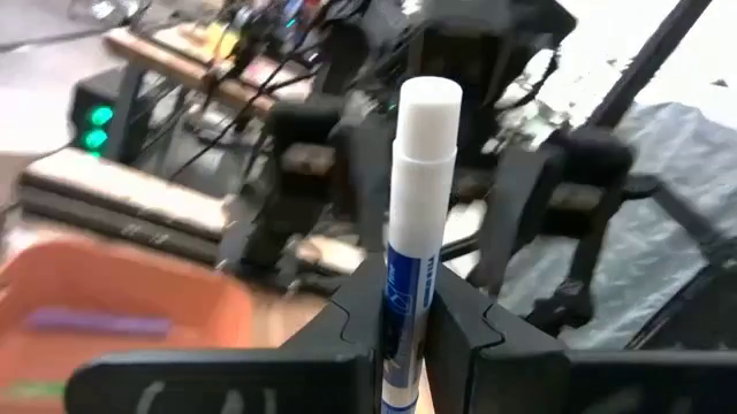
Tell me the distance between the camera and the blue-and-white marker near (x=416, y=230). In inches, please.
2.7 in
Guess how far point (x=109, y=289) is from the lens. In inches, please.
14.7 in
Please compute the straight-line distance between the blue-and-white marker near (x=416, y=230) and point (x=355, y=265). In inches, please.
26.5 in
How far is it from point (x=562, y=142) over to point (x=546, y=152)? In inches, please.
0.7 in
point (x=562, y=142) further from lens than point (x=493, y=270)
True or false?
true
